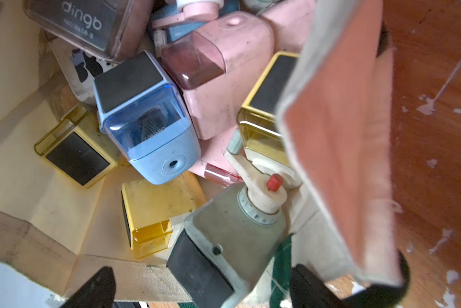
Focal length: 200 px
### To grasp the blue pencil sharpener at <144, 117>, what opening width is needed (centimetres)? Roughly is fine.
Around 5 cm across.

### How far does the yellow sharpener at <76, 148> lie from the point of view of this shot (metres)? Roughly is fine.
About 0.18 m.

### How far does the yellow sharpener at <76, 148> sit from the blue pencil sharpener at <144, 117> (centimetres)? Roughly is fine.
Just about 9 cm.

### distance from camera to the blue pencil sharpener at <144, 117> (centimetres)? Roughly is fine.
It's roughly 13 cm from the lens.

